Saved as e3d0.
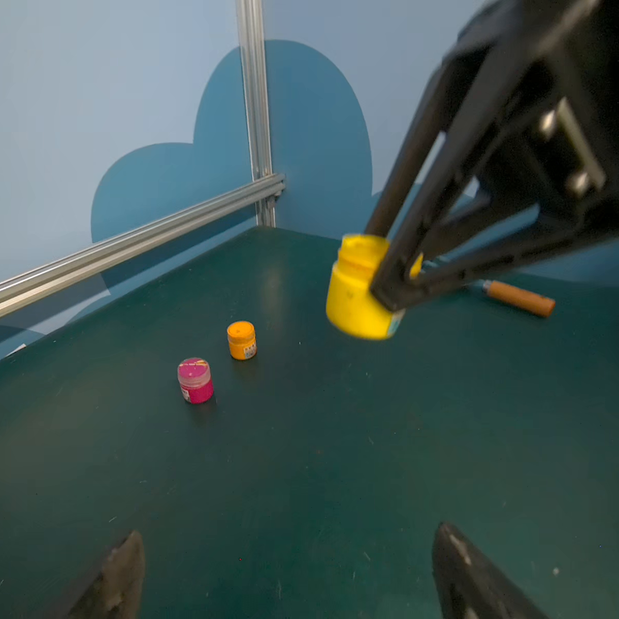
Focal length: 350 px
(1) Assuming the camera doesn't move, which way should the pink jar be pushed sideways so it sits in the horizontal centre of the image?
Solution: right
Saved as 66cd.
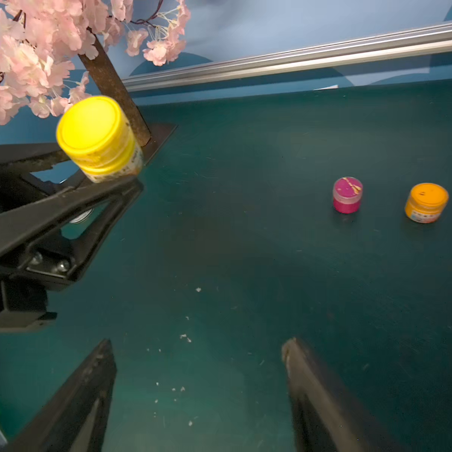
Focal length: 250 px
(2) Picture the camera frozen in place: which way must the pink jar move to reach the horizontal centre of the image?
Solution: left
